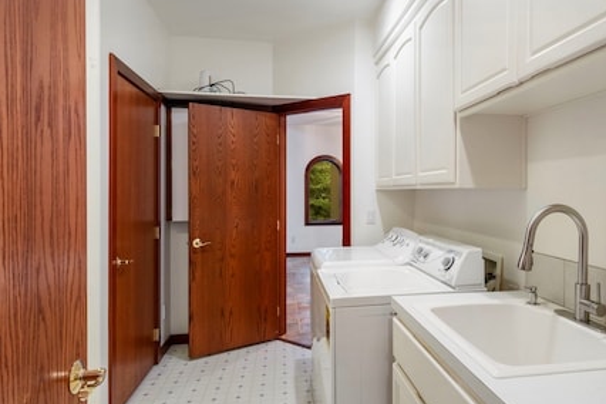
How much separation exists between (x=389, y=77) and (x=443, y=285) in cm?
145

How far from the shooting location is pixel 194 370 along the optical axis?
3046 millimetres

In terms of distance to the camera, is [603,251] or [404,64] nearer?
[603,251]

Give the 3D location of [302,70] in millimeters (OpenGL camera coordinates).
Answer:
(10, 1084, -3309)

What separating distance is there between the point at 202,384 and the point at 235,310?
0.64m

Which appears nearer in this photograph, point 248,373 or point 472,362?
point 472,362

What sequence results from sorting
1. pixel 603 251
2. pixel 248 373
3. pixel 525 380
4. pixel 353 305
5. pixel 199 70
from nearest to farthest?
pixel 525 380 → pixel 603 251 → pixel 353 305 → pixel 248 373 → pixel 199 70

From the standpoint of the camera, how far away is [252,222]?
11.1ft

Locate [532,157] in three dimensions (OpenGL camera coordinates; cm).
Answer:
(91, 18, -147)

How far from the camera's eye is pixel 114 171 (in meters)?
2.38

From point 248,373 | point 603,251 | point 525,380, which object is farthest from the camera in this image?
point 248,373

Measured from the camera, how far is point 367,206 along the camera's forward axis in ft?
9.59

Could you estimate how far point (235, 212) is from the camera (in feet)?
10.9

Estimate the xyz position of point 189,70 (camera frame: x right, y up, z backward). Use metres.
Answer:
(-0.92, 1.10, -3.49)

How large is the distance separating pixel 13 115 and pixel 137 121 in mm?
2178

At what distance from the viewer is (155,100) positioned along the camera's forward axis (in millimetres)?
3096

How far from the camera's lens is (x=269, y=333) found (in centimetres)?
352

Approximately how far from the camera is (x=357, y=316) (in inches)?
60.4

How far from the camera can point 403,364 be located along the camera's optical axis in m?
1.33

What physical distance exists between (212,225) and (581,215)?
258 centimetres

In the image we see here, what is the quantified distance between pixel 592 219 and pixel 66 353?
4.60ft

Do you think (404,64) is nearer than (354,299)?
No

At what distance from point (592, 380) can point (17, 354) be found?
1.02 meters
